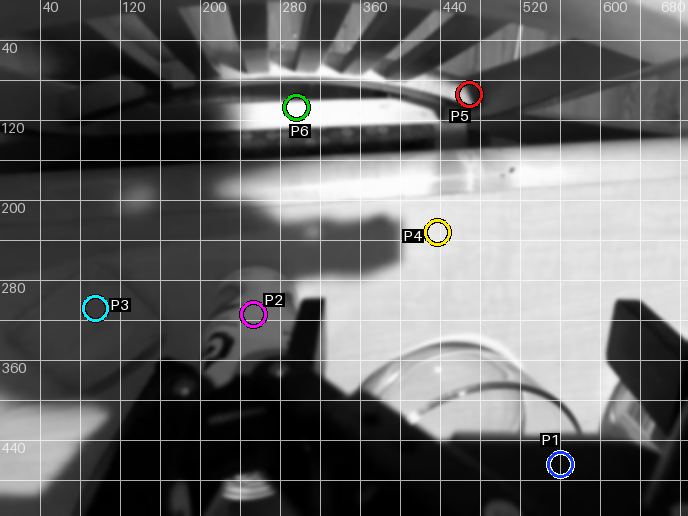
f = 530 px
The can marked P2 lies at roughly 278 millimetres from the camera.
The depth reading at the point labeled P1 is 88 millimetres.
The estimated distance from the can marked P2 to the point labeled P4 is 148 millimetres.
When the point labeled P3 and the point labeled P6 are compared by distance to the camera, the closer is the point labeled P3.
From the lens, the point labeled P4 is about 361 millimetres away.
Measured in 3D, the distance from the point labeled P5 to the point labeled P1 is 515 millimetres.
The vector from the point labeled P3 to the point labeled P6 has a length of 402 millimetres.
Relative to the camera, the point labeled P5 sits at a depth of 549 millimetres.
